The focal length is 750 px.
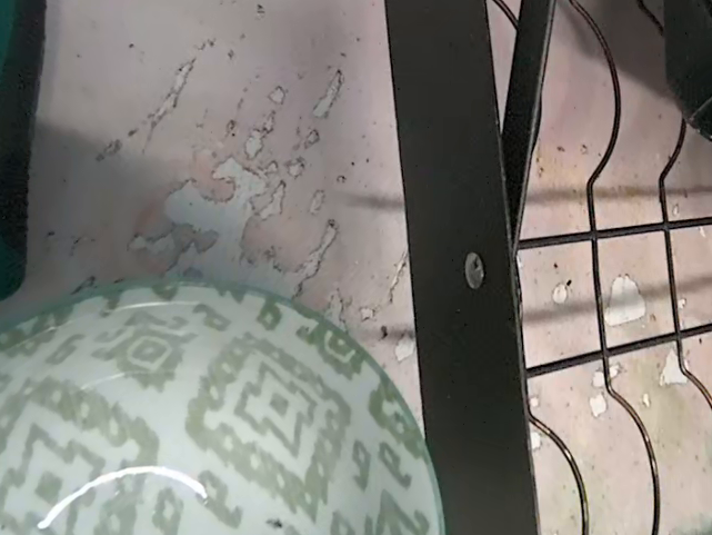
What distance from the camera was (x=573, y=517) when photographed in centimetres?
26.0

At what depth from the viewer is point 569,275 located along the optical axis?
263mm

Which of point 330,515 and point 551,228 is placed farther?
point 551,228

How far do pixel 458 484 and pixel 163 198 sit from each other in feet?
0.346

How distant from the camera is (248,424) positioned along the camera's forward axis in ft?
0.667

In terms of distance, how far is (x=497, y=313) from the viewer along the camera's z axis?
0.589 feet

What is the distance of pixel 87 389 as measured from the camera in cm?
18.9

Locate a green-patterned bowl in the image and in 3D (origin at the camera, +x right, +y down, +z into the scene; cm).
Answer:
[86, 483], at (-5.9, 4.5, 19.8)

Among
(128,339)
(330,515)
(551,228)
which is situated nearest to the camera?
(128,339)

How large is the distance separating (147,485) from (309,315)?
0.064 meters

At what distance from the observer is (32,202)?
205mm

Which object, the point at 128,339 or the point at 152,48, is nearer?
the point at 128,339

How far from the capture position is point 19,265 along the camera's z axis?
19.1 cm

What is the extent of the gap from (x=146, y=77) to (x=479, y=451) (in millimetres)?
129

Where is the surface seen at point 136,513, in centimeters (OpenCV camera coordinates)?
(-4.9, 5.3, 20.3)

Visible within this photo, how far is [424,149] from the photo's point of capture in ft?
0.655

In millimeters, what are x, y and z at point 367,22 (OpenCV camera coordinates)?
(5, -74, 241)

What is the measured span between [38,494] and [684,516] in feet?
0.713
